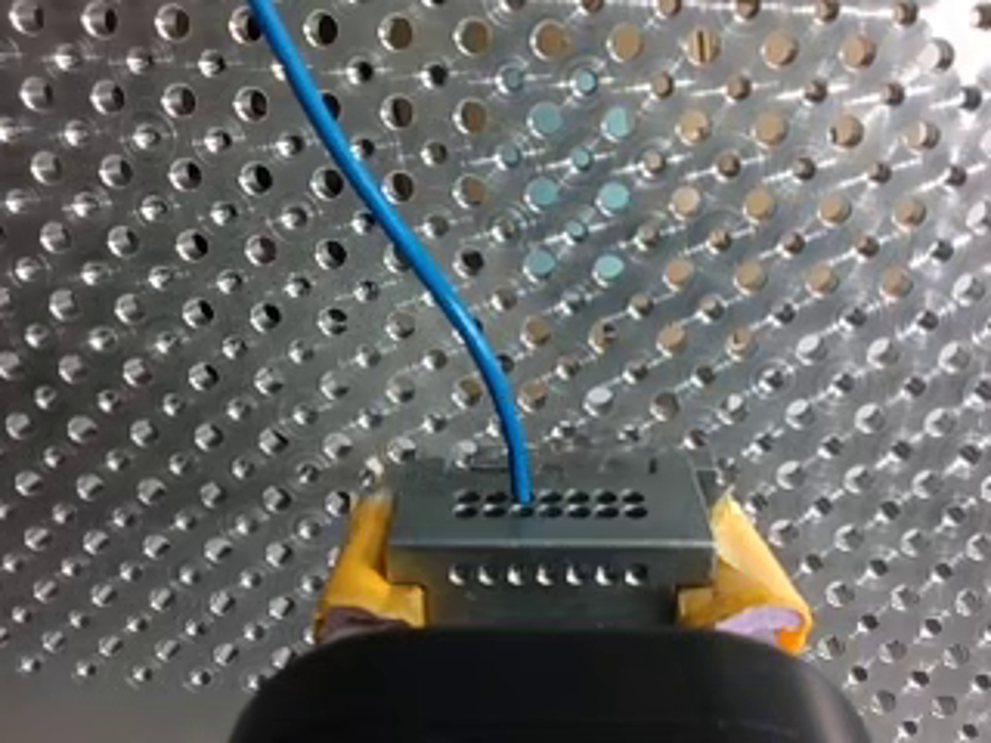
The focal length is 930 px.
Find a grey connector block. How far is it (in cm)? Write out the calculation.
Position in the image: (580, 558)
Endpoints: (391, 538), (710, 538)
Size in pixels = 710 - 391 = 319 px
Physical size ≈ 4.4 cm
Depth = focal length × physical size / size in pixels = 930 × 4.4 / 319 = 12.8 cm
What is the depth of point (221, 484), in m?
0.298
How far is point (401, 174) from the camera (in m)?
0.263
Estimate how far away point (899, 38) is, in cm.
24.2
